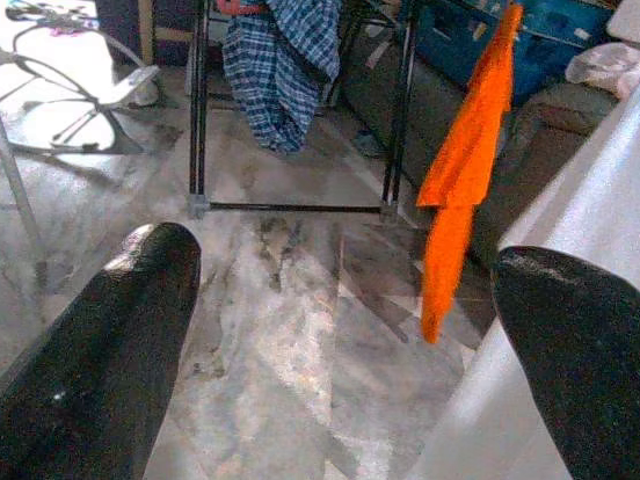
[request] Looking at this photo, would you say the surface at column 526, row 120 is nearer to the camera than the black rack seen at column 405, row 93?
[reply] yes
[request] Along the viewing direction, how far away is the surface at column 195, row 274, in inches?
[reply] 4.0
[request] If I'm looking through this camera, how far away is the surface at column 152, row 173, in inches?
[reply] 52.0
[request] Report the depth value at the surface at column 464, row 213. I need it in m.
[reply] 0.797
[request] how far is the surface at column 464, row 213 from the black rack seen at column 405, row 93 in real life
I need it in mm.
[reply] 587
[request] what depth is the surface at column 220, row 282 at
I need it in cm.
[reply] 105.5
